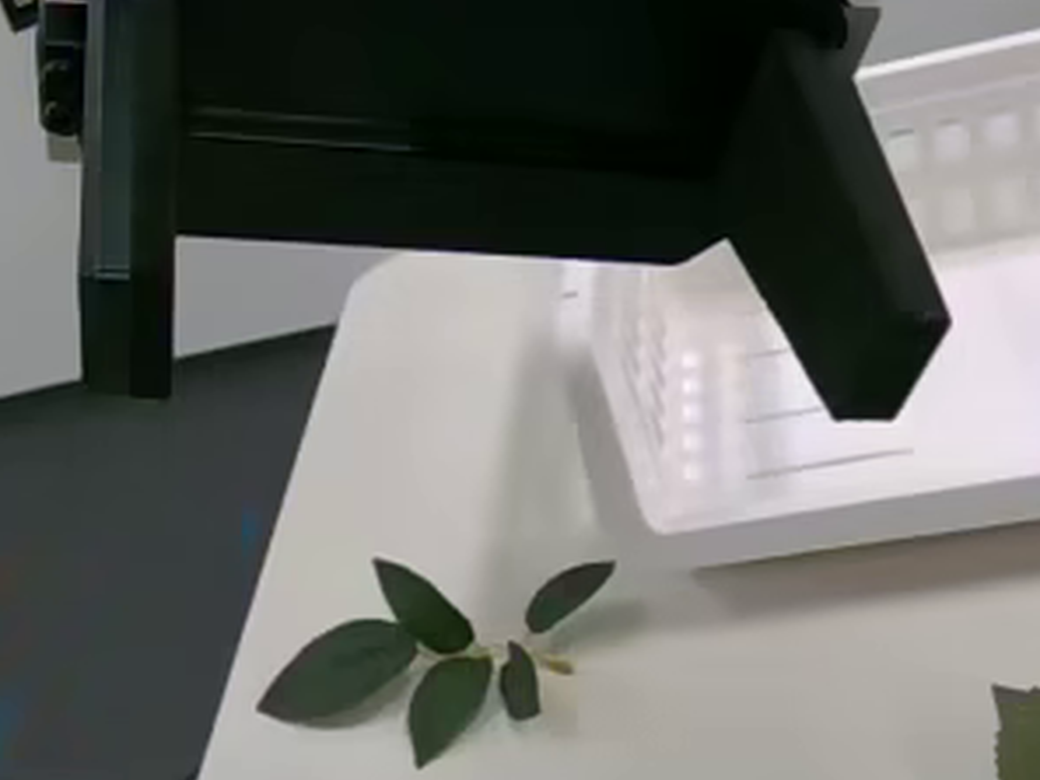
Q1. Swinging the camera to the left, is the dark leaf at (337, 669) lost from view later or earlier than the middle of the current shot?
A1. later

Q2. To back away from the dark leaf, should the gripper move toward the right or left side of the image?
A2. right

